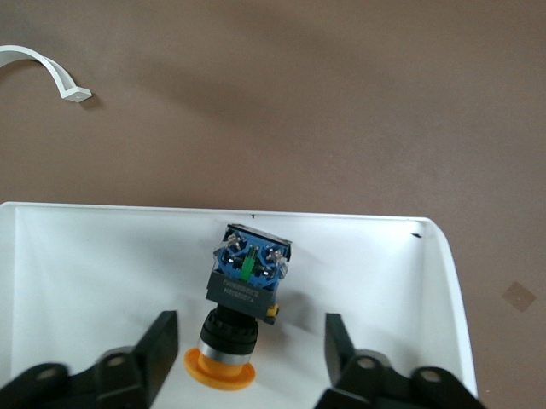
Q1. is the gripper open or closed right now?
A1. open

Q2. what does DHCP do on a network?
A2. assigns IP addresses automatically

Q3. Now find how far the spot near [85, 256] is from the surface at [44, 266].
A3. 24 millimeters

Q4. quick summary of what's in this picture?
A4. A push-button switch with an orange head and a blue and black contact block sits in a white bin on a brown surface, with two black gripper fingers at the bottom and a curved white piece at the upper left.

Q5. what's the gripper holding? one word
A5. Nothing

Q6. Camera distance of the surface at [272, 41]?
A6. 398 millimeters

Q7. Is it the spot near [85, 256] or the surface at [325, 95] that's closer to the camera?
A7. the spot near [85, 256]

